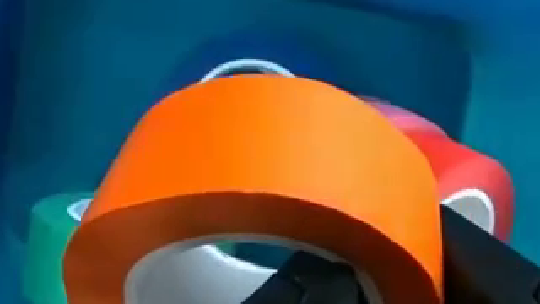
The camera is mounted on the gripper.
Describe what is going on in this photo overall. Several rolls of colored tape sit in or above a blue container. A large orange roll fills much of the foreground, with dark gripper fingers at its lower edge. Parts of red, green and other rolls can be seen around it.
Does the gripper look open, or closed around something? Closed on a tape roll
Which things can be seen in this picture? Orange, red, pink and green tape rolls, another roll mostly hidden behind, a blue container and black gripper fingers.
How far back from the lens is the orange tape roll located at 253,198? I'd say 7.1 cm.
